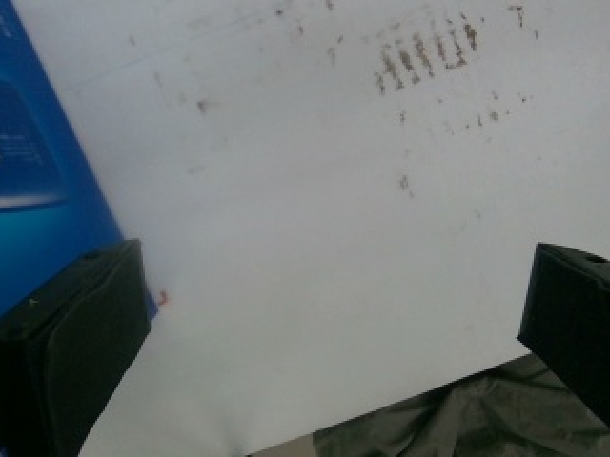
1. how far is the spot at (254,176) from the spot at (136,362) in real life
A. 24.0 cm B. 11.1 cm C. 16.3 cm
C.
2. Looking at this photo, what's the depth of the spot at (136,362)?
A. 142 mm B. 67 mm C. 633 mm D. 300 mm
D.
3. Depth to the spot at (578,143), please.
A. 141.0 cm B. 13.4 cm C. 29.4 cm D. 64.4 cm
C.
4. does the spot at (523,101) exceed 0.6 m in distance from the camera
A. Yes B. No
B.
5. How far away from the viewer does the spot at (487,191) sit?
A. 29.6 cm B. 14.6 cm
A.
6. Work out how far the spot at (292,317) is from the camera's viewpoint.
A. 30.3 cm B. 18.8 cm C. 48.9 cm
A.
